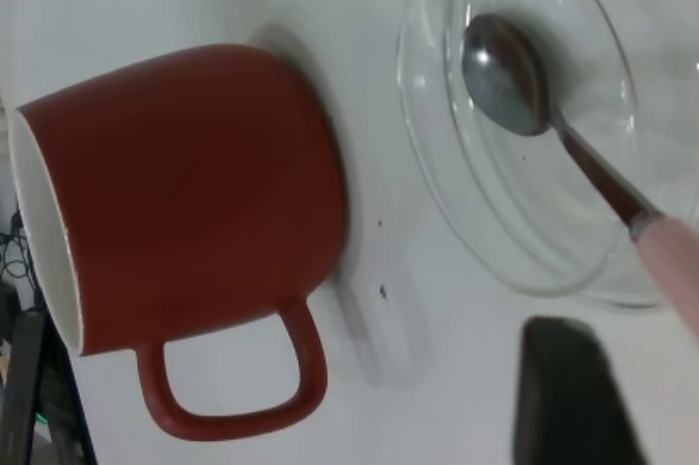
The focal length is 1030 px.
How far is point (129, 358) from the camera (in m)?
0.699
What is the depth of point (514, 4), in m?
0.231
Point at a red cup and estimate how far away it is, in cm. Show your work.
Pixel: (180, 184)
Endpoints: (149, 61), (243, 436)
Size in the image = √((243 − 149)² + (436 − 61)²) = 387 px
True size ≈ 12.1 cm
Distance from the camera = focal length × true size ÷ size in the image = 1030 × 12.1 ÷ 387 = 32.2 cm
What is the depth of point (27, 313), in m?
1.593
